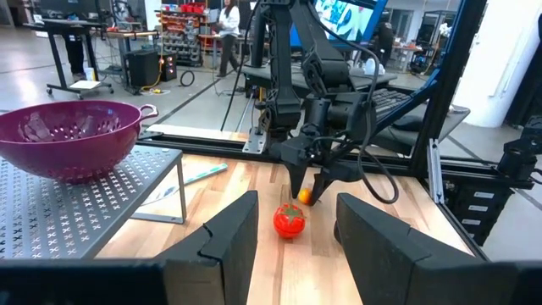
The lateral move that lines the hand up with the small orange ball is forty-nine millimetres right.
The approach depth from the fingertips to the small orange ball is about three hundred ninety-one millimetres.
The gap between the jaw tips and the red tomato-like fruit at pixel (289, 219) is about three hundred forty millimetres.
